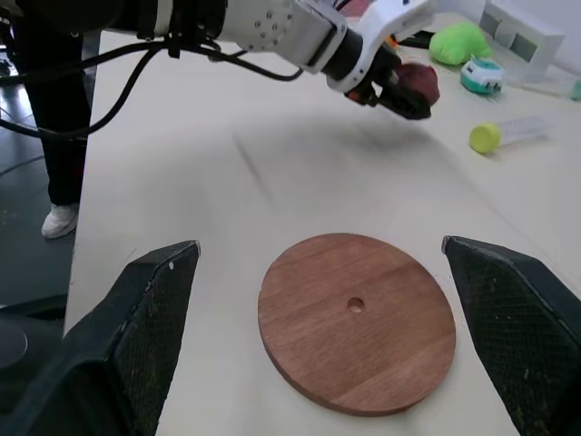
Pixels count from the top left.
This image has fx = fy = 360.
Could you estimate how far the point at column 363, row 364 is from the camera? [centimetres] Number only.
23.0

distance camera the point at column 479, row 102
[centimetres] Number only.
53.4

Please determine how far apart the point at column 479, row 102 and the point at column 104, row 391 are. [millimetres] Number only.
609

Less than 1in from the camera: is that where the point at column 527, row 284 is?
No

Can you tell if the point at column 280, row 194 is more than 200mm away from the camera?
Yes

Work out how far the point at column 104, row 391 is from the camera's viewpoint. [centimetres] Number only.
5.7

